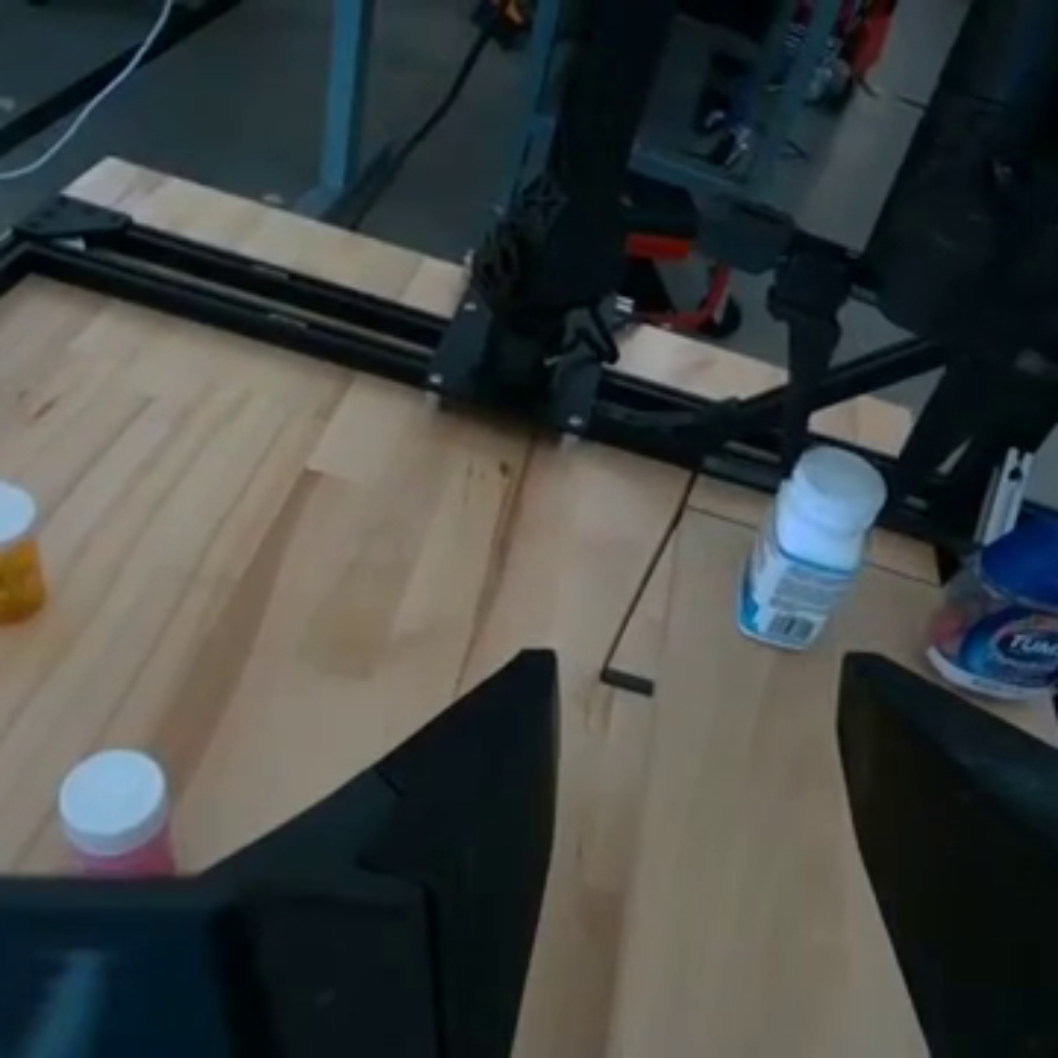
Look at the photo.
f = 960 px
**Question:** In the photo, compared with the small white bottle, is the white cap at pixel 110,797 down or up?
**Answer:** down

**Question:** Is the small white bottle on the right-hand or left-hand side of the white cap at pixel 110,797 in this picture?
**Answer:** right

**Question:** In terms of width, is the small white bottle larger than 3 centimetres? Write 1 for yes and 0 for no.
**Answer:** 1

